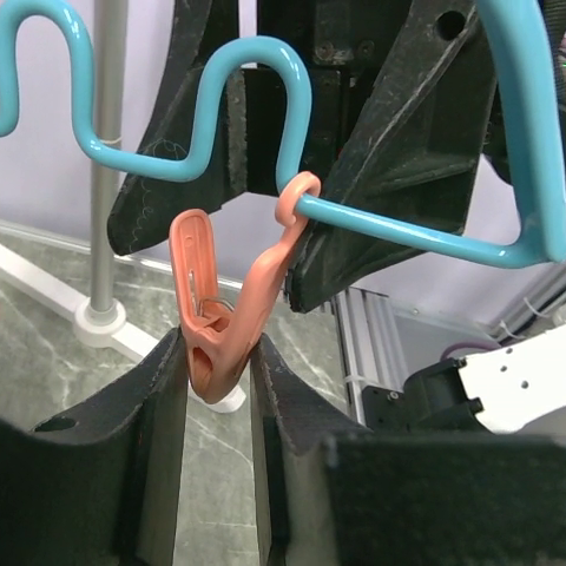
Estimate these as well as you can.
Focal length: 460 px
Question: How much do the fingers need to go left or right to get in line with the orange clip seen at (222,335)? Use centimeters.
Answer: right: 0.1

